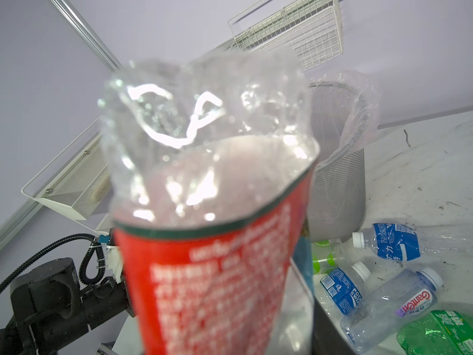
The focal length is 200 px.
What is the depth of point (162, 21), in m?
0.597
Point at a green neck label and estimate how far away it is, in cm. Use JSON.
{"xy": [463, 335], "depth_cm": 28.4}
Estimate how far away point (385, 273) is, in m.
0.403
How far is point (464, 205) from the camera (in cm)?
40.9
